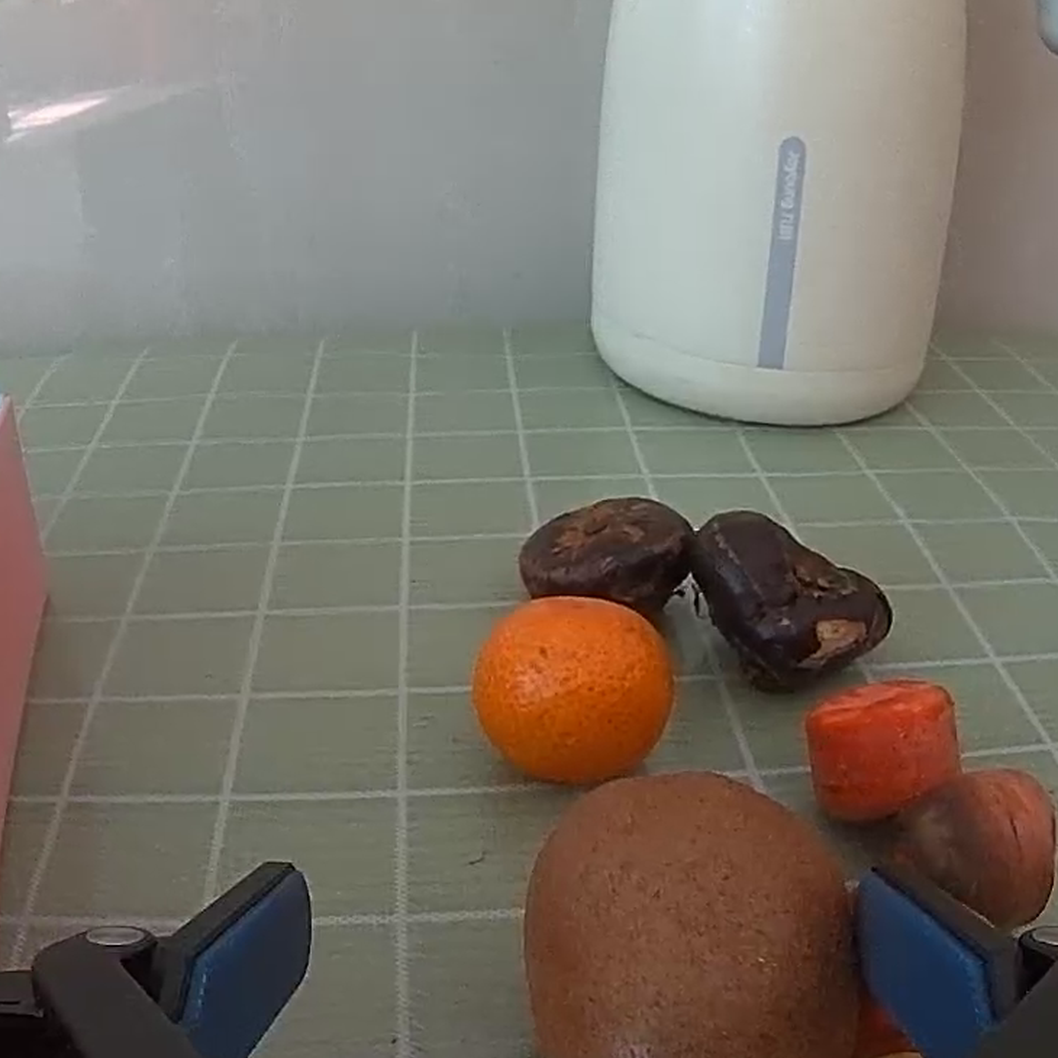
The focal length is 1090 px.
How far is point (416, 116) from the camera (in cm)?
41.0
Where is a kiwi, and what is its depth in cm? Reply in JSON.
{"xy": [693, 971], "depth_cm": 13.6}
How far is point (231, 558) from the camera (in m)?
0.284
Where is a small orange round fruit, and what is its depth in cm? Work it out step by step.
Position in the image: (571, 683)
Opposite edges: (471, 691), (673, 691)
Apparent span = 673 - 471 = 202 px
True span: about 3.9 cm
Distance = focal length * true span / apparent span = 1090 * 3.9 / 202 = 21.0 cm
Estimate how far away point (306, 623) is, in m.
0.262
